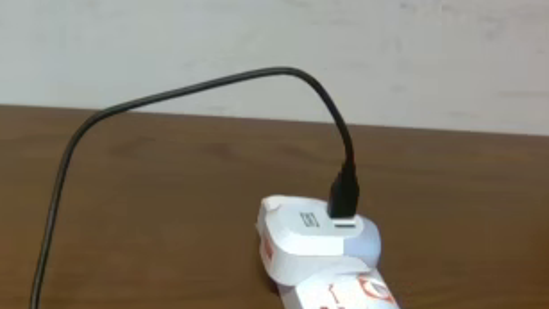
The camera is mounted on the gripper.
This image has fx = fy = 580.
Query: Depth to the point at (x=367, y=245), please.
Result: Depth: 36.0 cm.
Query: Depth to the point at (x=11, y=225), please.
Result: Depth: 39.2 cm.
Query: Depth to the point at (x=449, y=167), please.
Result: Depth: 60.4 cm.
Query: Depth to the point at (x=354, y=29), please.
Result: Depth: 62.7 cm.
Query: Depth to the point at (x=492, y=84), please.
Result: Depth: 69.0 cm.
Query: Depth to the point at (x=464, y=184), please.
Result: Depth: 57.2 cm.
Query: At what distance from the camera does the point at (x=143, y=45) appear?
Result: Close to 58.5 cm.
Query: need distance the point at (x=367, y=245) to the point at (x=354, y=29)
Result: That's roughly 32.4 cm.
